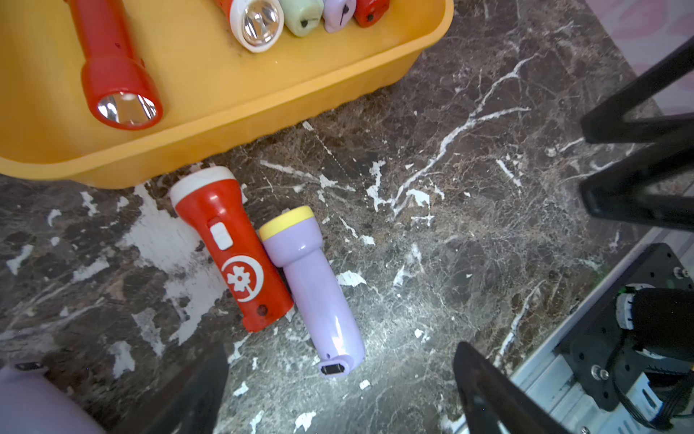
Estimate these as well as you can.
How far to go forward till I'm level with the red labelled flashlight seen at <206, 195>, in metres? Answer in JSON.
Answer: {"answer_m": 0.10}
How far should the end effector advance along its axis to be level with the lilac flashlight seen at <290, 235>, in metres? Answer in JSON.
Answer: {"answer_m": 0.09}
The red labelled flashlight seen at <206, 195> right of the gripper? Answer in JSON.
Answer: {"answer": false}
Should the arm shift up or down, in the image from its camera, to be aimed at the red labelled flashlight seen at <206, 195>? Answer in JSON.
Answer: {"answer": "up"}
